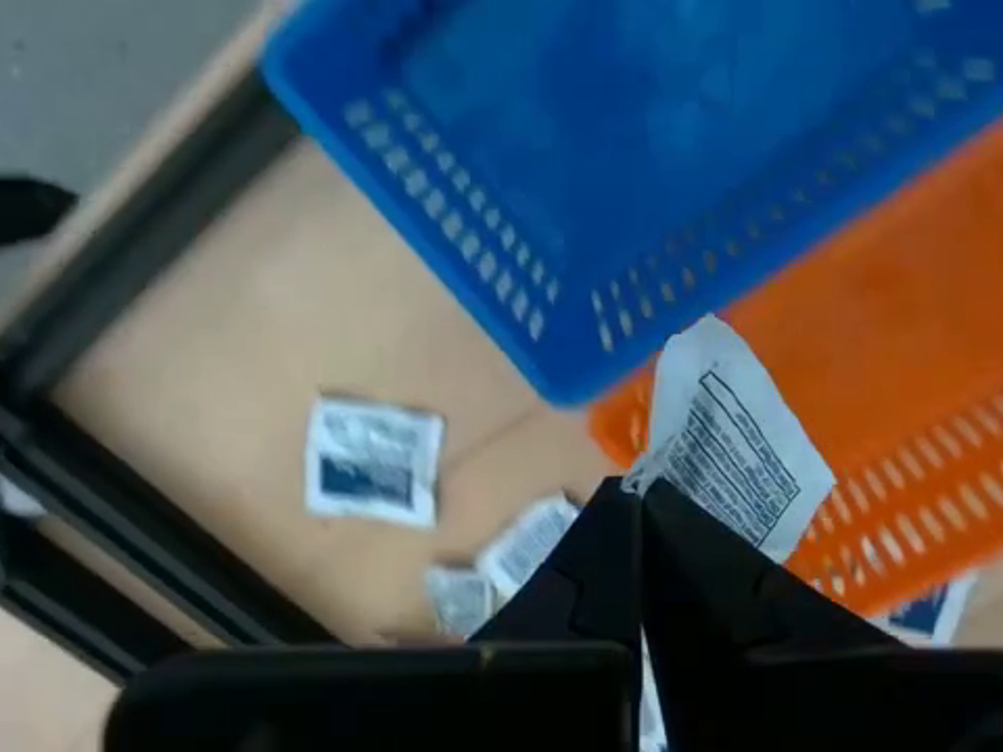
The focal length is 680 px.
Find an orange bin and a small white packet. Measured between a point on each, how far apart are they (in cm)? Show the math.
Orange bin: at (993, 341), depth ≈ 22.2 cm
Small white packet: at (370, 448), depth ≈ 24.6 cm
Gap in the image plane ≈ 21.6 cm
Depth gap = 24.6 - 22.2 = 2.4 cm
Straight-line distance = √(gap in the image plane² + depth gap²) = √(21.6² + 2.4²) = 21.7 cm
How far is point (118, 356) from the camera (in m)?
0.234
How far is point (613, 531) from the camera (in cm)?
8.3
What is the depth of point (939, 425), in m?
0.233
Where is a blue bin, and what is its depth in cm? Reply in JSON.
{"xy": [609, 149], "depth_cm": 20.0}
